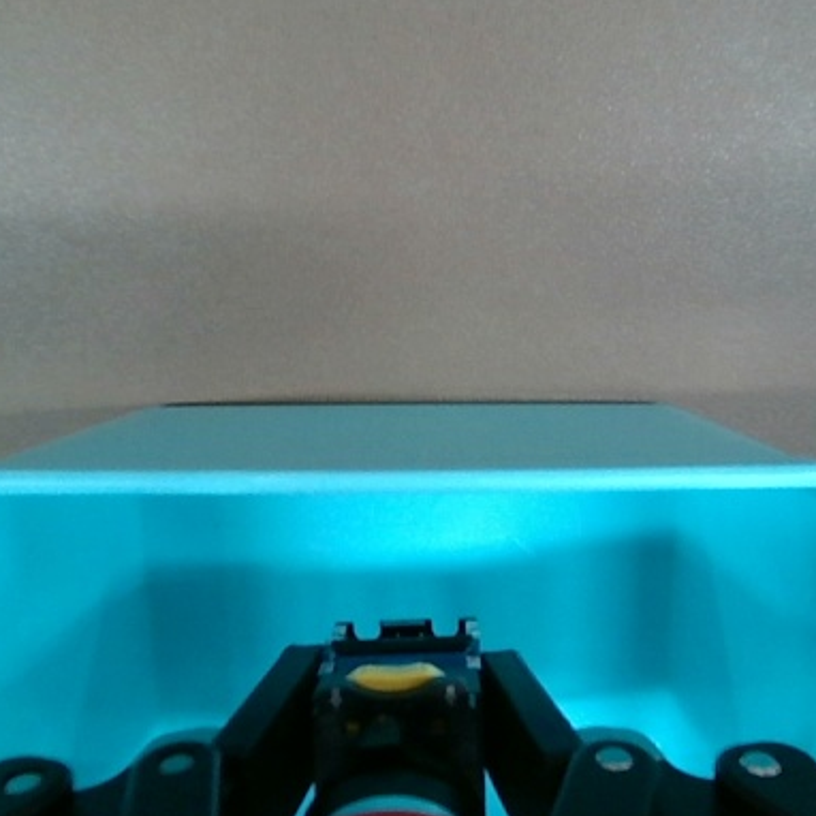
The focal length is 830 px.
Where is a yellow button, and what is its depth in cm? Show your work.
Pixel: (391, 678)
Opposite edges: (349, 680), (441, 676)
Size in pixels = sqrt((441 - 349)**2 + (680 - 676)**2) = 92 px
True size ~ 1.5 cm
Depth = focal length * true size / size in pixels = 830 * 1.5 / 92 = 13.5 cm
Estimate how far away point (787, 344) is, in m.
0.189
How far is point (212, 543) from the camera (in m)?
0.195
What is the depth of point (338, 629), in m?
0.153
